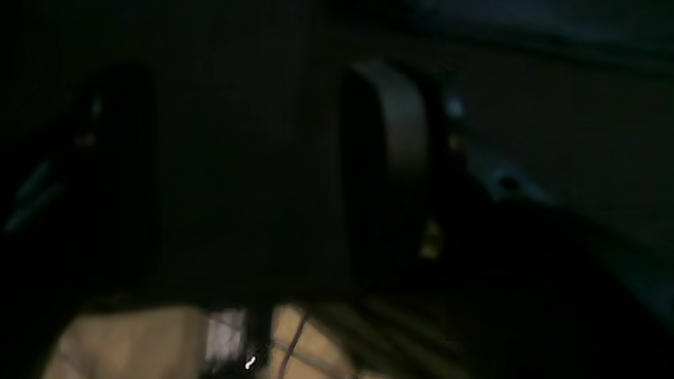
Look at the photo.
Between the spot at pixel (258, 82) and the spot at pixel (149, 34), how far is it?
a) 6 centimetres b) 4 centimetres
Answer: b) 4 centimetres
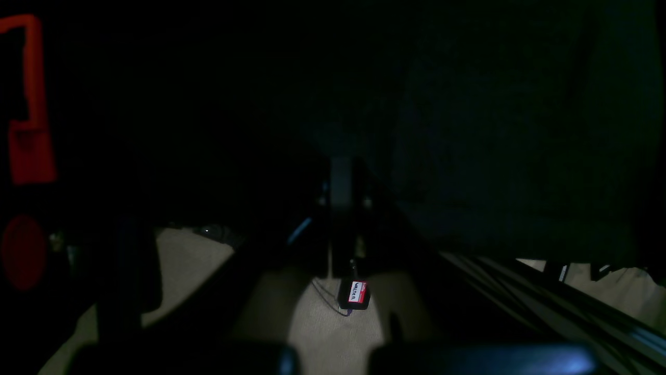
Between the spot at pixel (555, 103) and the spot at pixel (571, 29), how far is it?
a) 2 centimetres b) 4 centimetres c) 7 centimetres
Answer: b) 4 centimetres
